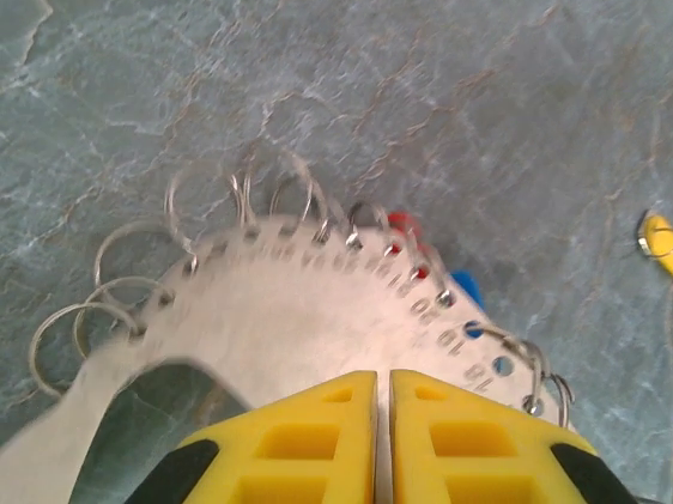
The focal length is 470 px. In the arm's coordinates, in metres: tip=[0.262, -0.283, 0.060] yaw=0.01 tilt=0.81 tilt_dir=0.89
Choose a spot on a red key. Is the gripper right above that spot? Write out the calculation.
Red key: pixel (404, 222)
Spot straight below the gripper: (306, 367)
Error right in the image ≈ 0.041 m
Error up in the image ≈ 0.043 m
Image right, in the arm's axes = (cos(yaw), sin(yaw)) = (cos(0.01), sin(0.01)) = (1.000, 0.010)
Image up, in the arm's axes = (-sin(yaw), cos(yaw)) = (-0.010, 1.000)
Move = error right × image right + error up × image up = 0.041 × (1.000, 0.010) + 0.043 × (-0.010, 1.000) = (0.041, 0.043) m
New position = tip + move = (0.262, -0.283) + (0.041, 0.043) = (0.303, -0.240) m
Length of the move = √(0.041² + 0.043²) = 0.059 m
Lined up (within 0.02 m)? 0.059 ≥ 0.02, so no
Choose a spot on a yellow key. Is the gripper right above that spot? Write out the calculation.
Yellow key: pixel (667, 250)
Spot straight below the gripper: (306, 367)
Error right in the image ≈ 0.200 m
Error up in the image ≈ 0.037 m
Image right, in the arm's axes = (cos(yaw), sin(yaw)) = (cos(0.01), sin(0.01)) = (1.000, 0.010)
Image up, in the arm's axes = (-sin(yaw), cos(yaw)) = (-0.010, 1.000)
Move = error right × image right + error up × image up = 0.200 × (1.000, 0.010) + 0.037 × (-0.010, 1.000) = (0.200, 0.039) m
New position = tip + move = (0.262, -0.283) + (0.200, 0.039) = (0.462, -0.244) m
Length of the move = √(0.200² + 0.039²) = 0.204 m
Lined up (within 0.02 m)? 0.204 ≥ 0.02, so no
